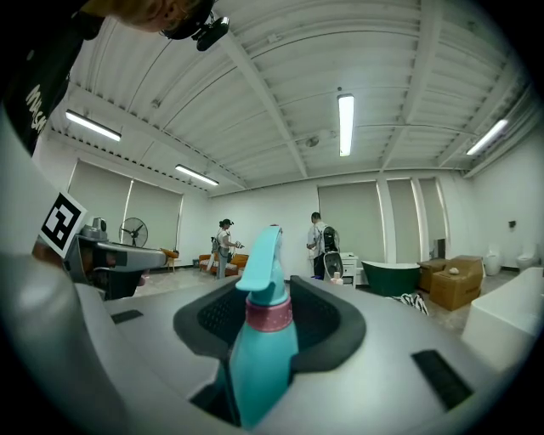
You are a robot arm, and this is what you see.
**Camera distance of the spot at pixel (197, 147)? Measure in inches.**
85.6in

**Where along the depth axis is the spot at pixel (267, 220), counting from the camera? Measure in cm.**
359.6cm

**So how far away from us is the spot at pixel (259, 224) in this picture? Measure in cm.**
366.5cm

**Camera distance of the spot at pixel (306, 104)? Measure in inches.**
53.9in

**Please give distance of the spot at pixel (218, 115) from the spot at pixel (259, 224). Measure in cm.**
280.4cm

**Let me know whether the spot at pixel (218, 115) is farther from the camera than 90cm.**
Yes

